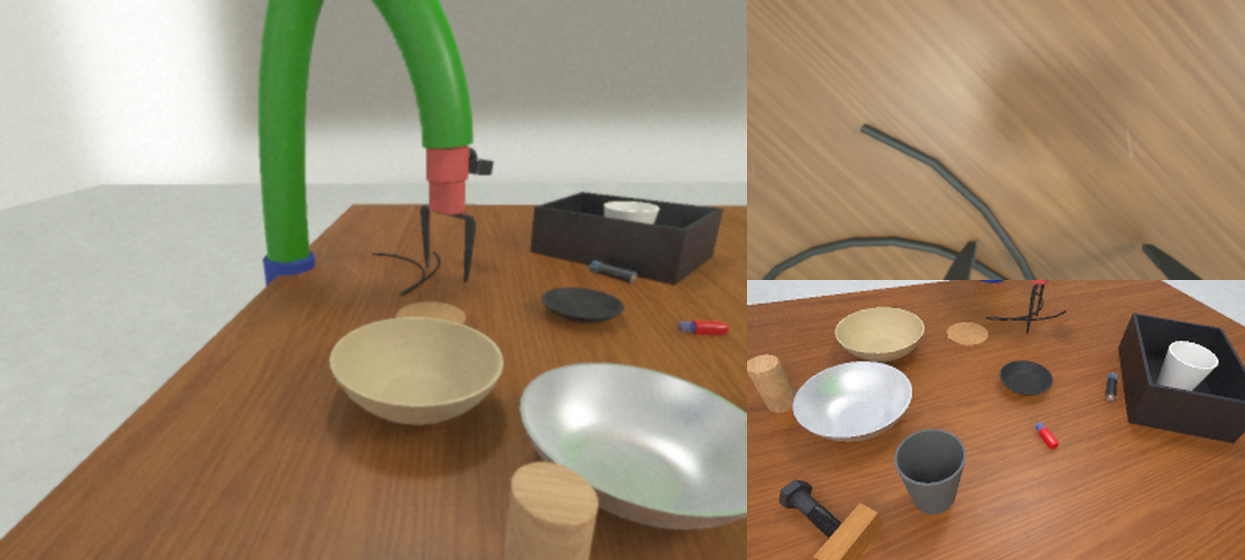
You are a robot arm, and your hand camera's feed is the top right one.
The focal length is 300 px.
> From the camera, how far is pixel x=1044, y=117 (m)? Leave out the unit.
0.149
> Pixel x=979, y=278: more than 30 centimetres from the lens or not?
no
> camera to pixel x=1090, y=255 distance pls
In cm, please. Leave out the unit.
15.8
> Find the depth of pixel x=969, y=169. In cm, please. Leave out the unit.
15.3
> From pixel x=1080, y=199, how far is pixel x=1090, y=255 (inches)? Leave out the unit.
1.3
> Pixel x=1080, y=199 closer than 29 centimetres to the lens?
yes
